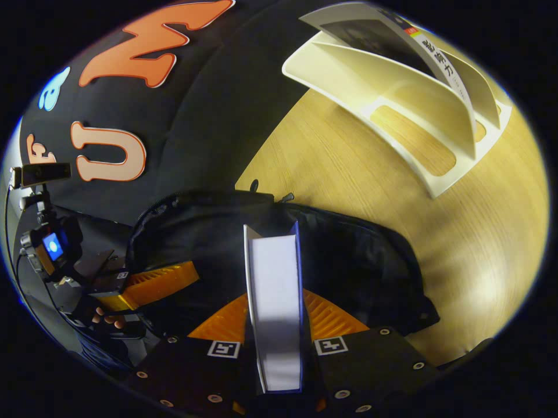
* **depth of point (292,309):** 0.099 metres
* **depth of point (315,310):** 0.102 metres
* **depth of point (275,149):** 0.540 metres
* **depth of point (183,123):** 0.425 metres
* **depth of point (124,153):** 0.411 metres
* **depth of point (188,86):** 0.328 metres
